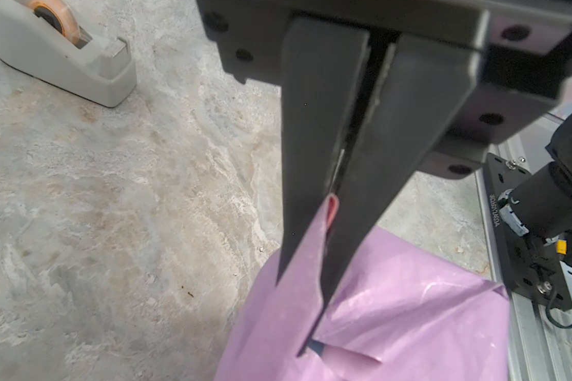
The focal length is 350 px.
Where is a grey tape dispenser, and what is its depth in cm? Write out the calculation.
Location: (62, 55)
Endpoints: (45, 81), (74, 13)
Size in the image = √((74 − 45)² + (81 − 13)²) = 74 px
Actual size ≈ 6.3 cm
Depth = focal length × actual size / size in the image = 350 × 6.3 / 74 = 29.8 cm
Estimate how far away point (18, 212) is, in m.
0.250
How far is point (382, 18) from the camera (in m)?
0.082
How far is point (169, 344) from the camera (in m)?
0.230
